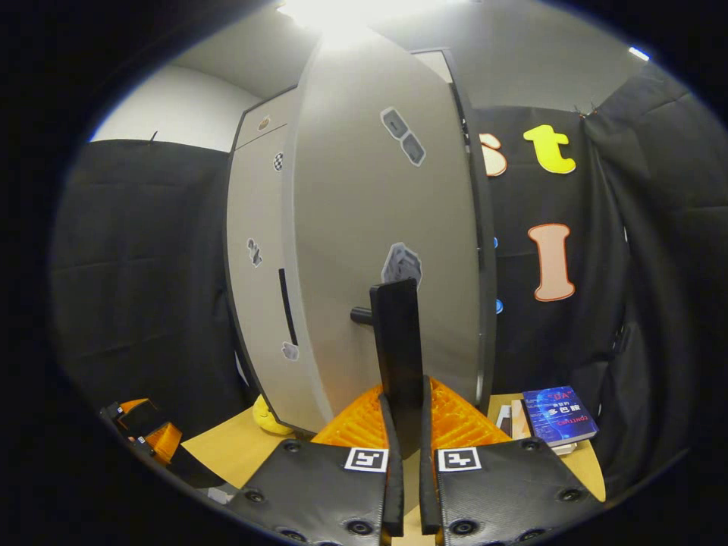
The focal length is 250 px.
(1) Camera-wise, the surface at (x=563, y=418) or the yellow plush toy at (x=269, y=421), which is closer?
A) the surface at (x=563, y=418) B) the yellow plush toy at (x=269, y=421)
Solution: A)
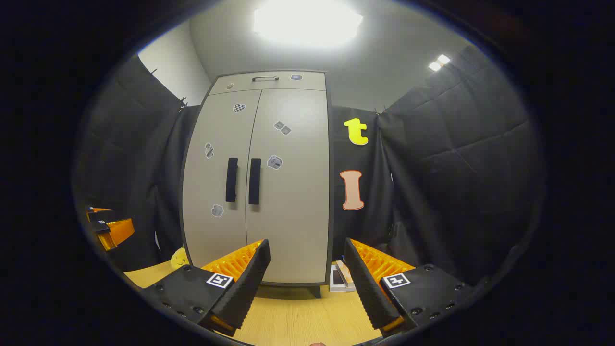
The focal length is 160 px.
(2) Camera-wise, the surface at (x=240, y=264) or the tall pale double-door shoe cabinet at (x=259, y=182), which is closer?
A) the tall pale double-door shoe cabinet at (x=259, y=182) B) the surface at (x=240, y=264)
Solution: B)
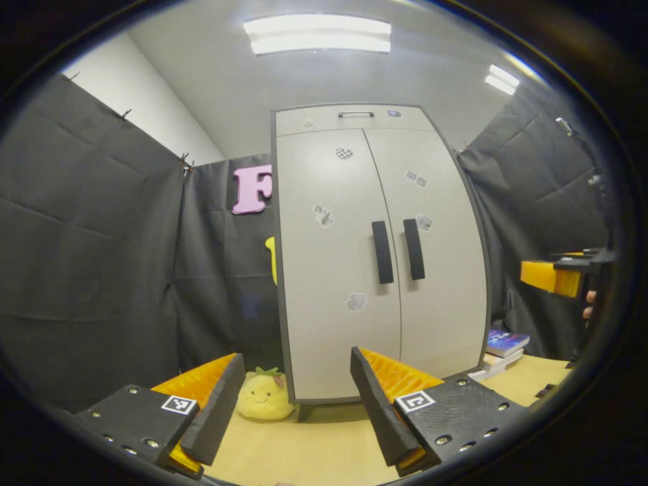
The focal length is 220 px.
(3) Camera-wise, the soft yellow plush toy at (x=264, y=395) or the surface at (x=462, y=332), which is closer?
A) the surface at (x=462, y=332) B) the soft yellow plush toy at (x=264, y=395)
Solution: A)
